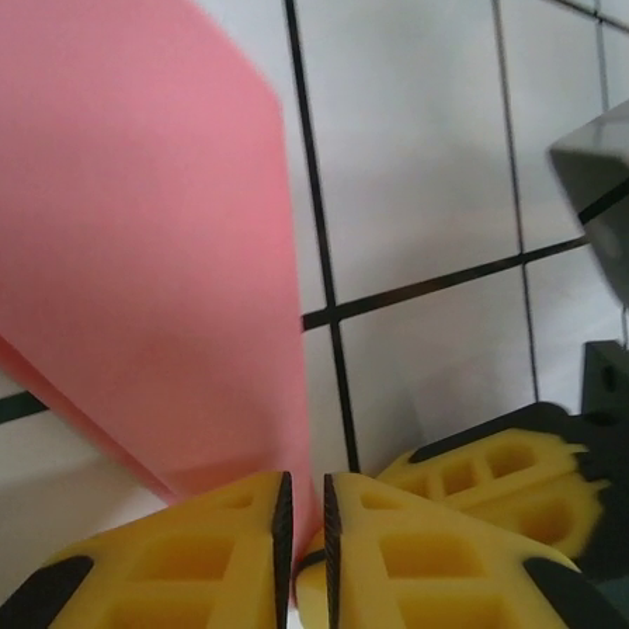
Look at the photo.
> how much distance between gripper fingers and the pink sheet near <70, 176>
roughly 2.6 inches
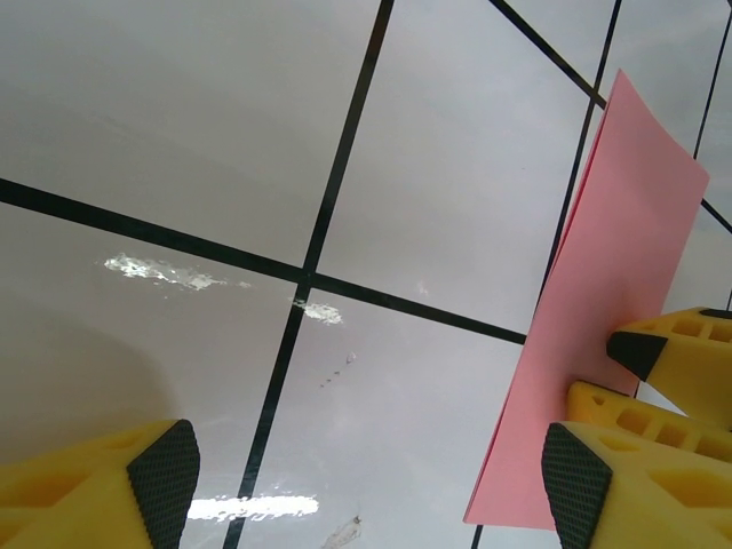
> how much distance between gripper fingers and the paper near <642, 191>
roughly 7.3 inches
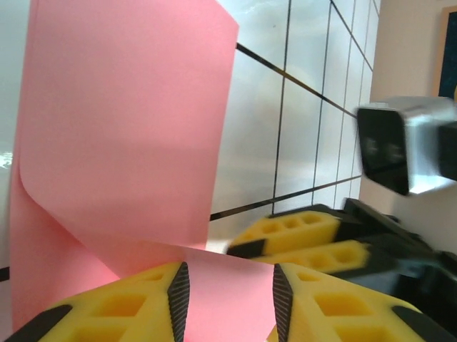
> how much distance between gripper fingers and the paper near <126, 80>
roughly 3.2 inches
